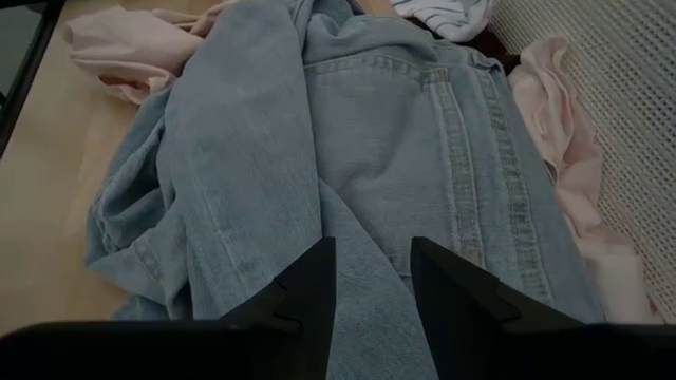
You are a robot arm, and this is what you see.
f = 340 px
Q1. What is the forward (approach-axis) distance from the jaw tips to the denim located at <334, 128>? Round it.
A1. 11 centimetres

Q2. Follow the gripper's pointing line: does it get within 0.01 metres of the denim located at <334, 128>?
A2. no

